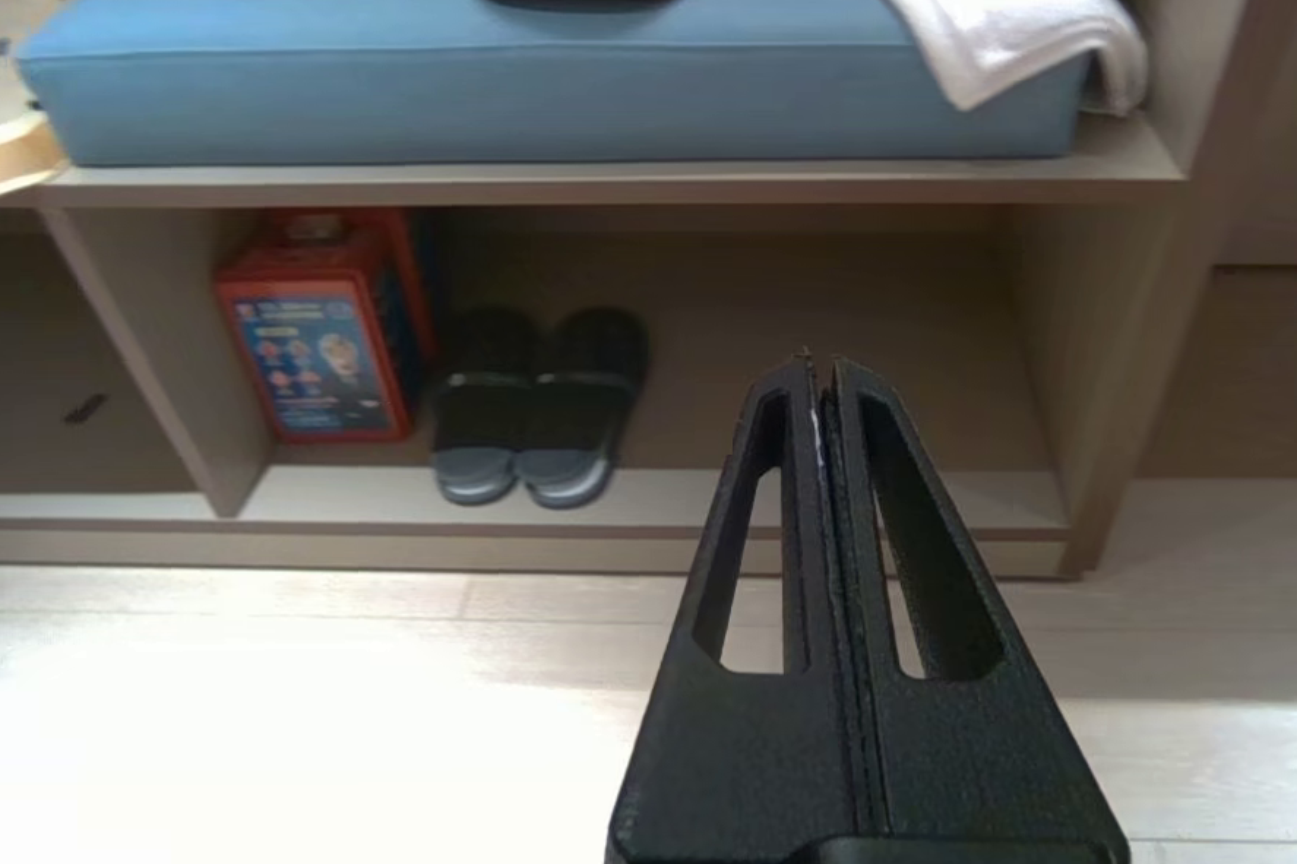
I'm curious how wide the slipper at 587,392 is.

9.9 centimetres

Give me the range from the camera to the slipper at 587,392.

96.9 centimetres

